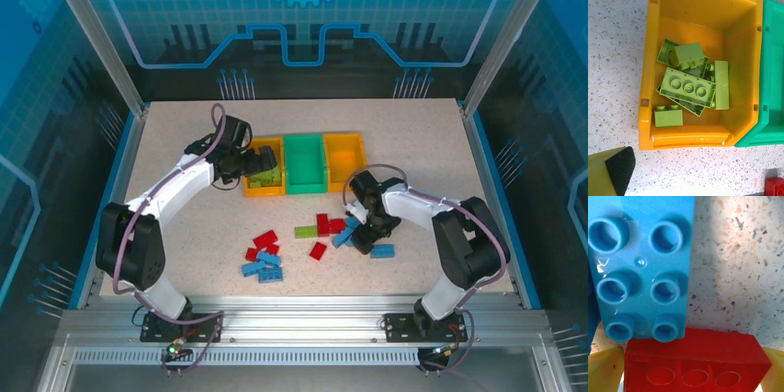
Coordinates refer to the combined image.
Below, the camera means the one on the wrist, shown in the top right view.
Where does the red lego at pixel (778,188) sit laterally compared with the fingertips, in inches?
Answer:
4.5 in right
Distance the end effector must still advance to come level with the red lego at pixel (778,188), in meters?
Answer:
0.101 m
